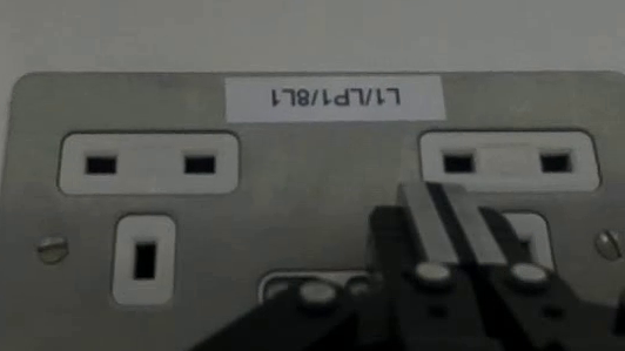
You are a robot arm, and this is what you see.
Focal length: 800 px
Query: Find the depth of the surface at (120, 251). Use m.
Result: Roughly 0.173 meters
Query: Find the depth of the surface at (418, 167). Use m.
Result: Roughly 0.184 meters
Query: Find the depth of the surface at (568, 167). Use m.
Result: Roughly 0.186 meters
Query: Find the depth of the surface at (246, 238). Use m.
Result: Roughly 0.176 meters
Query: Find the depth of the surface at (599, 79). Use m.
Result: Roughly 0.194 meters
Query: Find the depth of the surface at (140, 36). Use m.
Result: Roughly 0.192 meters
